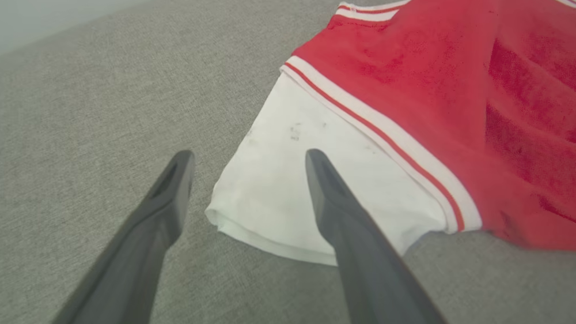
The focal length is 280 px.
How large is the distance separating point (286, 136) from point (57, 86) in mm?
202

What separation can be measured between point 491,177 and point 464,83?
0.07 metres

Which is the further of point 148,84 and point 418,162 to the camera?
point 148,84

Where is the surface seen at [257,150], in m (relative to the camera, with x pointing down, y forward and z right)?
(-0.007, 0.181, -0.020)

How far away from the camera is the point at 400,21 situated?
0.22m

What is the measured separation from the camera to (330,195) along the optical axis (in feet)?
0.28

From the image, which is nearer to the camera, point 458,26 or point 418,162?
point 418,162

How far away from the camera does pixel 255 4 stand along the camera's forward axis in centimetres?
27.9

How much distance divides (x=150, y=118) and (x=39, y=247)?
104mm

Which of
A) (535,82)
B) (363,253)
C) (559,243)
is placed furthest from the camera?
(535,82)

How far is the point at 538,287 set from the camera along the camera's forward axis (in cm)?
16.7

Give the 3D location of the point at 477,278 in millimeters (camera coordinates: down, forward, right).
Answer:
(63, 165, 103)

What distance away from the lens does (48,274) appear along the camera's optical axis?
14.3 centimetres

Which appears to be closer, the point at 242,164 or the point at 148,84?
the point at 242,164

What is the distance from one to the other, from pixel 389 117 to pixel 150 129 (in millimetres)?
164

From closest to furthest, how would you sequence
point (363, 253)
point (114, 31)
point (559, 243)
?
point (363, 253) < point (559, 243) < point (114, 31)

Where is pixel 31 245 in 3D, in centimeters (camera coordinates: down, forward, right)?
(5.0, 15.0, -14.9)

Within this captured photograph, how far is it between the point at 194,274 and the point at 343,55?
0.18 metres

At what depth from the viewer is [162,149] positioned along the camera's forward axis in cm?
18.5

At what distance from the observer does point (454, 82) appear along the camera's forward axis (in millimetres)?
190

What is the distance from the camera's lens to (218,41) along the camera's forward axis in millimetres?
244

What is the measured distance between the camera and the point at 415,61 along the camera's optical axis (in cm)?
20.5

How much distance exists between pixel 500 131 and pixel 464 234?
0.234 ft
